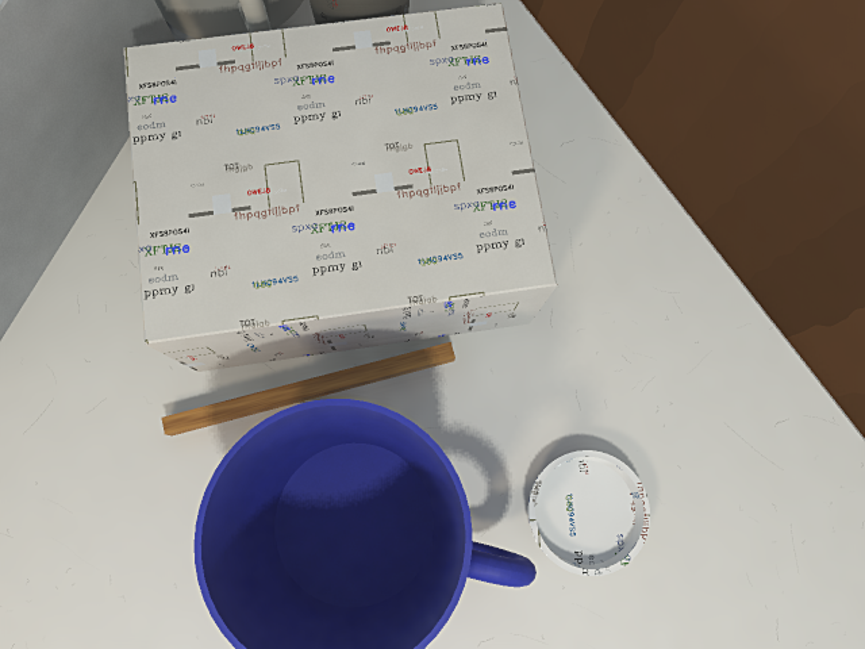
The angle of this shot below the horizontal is 78°.
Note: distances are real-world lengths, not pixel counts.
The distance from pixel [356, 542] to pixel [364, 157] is 17.2 cm.
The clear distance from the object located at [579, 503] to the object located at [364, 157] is 6.5 cm.
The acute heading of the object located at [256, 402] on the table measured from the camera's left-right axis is 15°.
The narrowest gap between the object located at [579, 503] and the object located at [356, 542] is 2.1 cm.
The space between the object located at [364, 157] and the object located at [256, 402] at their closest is 0.5 cm.
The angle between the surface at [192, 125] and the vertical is 90°.
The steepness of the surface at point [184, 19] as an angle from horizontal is 88°.
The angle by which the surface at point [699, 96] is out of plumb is 0°.
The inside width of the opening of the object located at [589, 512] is 4.9 cm.
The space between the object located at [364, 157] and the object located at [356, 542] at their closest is 3.4 cm.
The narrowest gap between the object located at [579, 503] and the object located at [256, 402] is 6.5 cm.
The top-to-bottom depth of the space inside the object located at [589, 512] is 0.9 cm.
